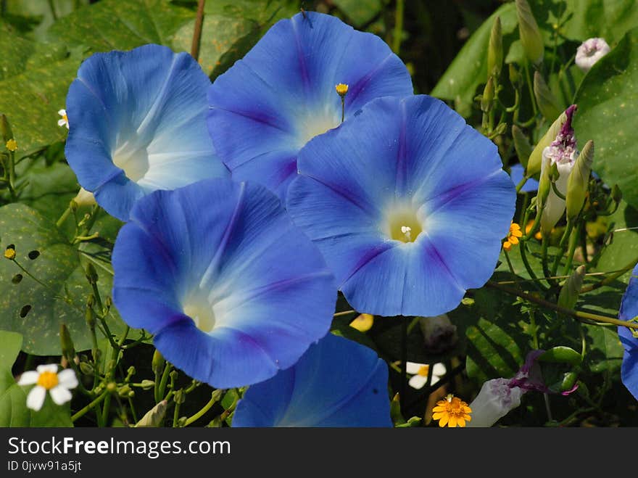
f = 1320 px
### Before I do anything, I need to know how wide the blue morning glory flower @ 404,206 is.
Roughly 78 millimetres.

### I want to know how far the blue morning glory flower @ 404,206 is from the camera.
Roughly 528 millimetres.

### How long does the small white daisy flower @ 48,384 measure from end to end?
Roughly 20 millimetres.

